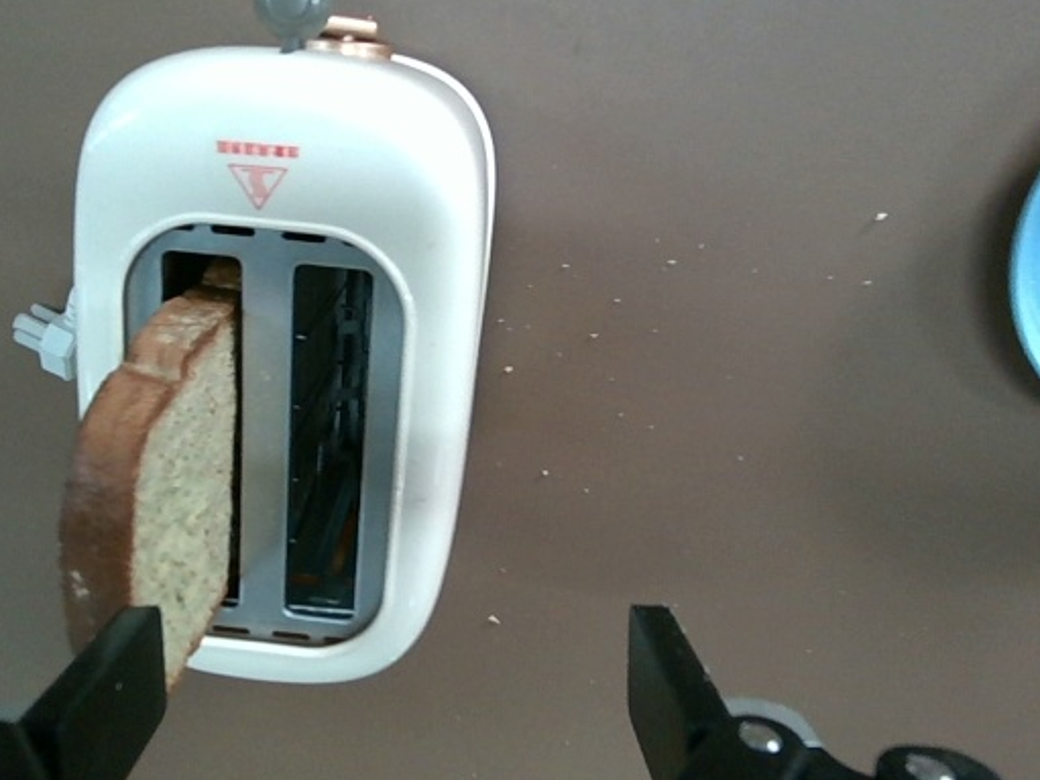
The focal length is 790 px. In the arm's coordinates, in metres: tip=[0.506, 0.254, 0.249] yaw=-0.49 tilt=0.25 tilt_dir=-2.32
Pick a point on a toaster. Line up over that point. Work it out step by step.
Toaster: at (412, 357)
Spot straight below the gripper: (434, 427)
Offset right in the picture ≈ -0.007 m
Offset up in the picture ≈ 0.024 m
Picture right, in the arm's axes = (cos(yaw), sin(yaw)) = (cos(-0.49), sin(-0.49)) = (0.882, -0.471)
Picture up, in the arm's axes = (-sin(yaw), cos(yaw)) = (0.471, 0.882)
Move = offset right × picture right + offset up × picture up = -0.007 × (0.882, -0.471) + 0.024 × (0.471, 0.882) = (0.005, 0.024) m
Goal = tip + move = (0.506, 0.254) + (0.005, 0.024) = (0.511, 0.278) m
Distance to move = √(0.005² + 0.024²) = 0.025 m
Lined up to begin with (within 0.02 m)? 0.025 ≥ 0.02, so no
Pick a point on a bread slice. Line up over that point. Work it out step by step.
Bread slice: at (159, 487)
Spot straight below the gripper: (434, 427)
Offset right in the picture ≈ -0.067 m
Offset up in the picture ≈ 0.007 m, after correcting for the viewing angle (in raw pixels, the point is below the landing spot)
Picture right, in the arm's axes = (cos(yaw), sin(yaw)) = (cos(-0.49), sin(-0.49)) = (0.882, -0.471)
Picture up, in the arm's axes = (-sin(yaw), cos(yaw)) = (0.471, 0.882)
Move = offset right × picture right + offset up × picture up = -0.067 × (0.882, -0.471) + 0.007 × (0.471, 0.882) = (-0.056, 0.038) m
Goal = tip + move = (0.506, 0.254) + (-0.056, 0.038) = (0.450, 0.292) m
Distance to move = √((-0.056)² + 0.038²) = 0.068 m
Lined up to begin with (within 0.02 m)? 0.068 ≥ 0.02, so no
